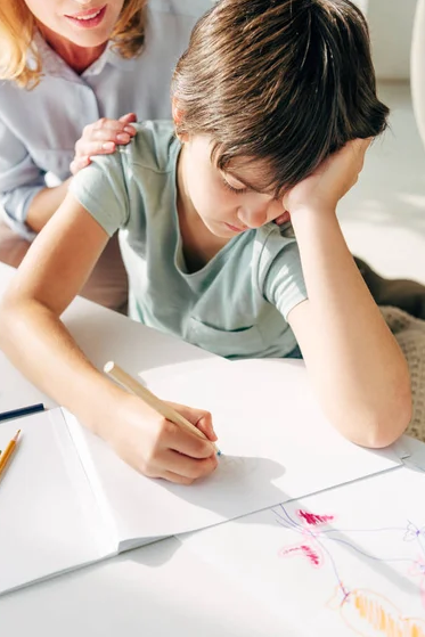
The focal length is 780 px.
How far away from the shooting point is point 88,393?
0.73 meters

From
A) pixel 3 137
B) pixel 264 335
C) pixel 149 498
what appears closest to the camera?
pixel 149 498

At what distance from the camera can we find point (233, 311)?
982 millimetres

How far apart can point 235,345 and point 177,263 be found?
0.44ft

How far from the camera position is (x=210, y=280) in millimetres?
1004

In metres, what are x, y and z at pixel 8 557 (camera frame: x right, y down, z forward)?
(-0.15, 0.18, 0.58)

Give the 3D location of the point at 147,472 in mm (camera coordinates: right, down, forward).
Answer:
(-55, 130, 654)

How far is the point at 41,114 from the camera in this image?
1.23 m

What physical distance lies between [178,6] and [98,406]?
759 millimetres

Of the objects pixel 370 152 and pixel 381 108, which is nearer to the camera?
pixel 381 108

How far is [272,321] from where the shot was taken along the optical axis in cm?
103

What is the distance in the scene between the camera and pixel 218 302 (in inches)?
39.3

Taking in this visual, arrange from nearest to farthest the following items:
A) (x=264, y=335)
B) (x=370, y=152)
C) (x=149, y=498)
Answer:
(x=149, y=498) < (x=264, y=335) < (x=370, y=152)

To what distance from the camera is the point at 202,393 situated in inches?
30.0

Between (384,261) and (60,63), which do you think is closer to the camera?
(60,63)

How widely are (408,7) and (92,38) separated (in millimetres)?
2705

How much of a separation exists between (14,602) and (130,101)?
885 millimetres

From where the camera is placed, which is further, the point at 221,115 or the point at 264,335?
the point at 264,335

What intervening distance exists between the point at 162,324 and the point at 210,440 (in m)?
0.43

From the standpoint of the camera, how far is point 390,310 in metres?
1.27

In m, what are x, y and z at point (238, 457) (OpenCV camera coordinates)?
(0.02, 0.12, 0.68)

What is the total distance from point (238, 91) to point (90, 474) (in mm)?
381

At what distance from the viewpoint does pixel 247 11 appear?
760 mm
